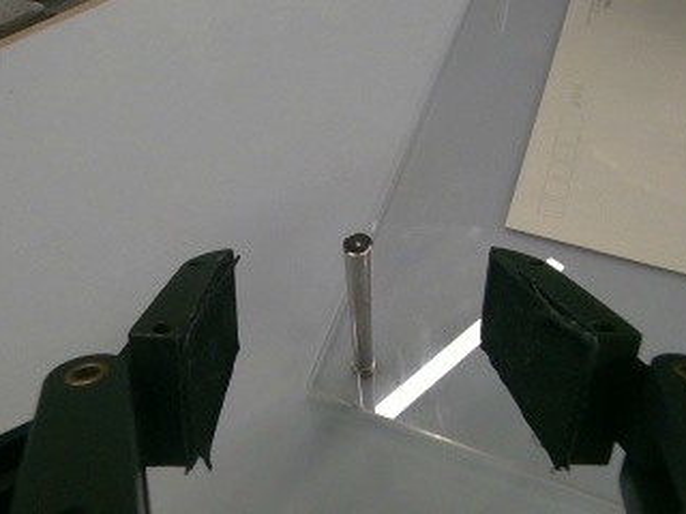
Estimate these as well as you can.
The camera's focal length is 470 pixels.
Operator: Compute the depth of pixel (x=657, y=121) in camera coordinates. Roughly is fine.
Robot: That's 21 cm.
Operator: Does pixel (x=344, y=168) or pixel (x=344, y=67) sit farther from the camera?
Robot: Pixel (x=344, y=67) is further away.
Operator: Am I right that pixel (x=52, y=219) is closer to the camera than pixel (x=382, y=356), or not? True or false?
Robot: false
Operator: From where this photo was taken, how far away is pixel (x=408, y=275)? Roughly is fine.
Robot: 17 cm, roughly.
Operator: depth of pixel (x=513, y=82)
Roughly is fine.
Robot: About 23 cm from the camera.
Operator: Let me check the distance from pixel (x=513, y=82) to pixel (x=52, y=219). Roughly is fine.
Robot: The distance is about 22 cm.
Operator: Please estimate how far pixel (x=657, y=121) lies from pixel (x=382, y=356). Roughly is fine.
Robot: Best guess: 16 cm.
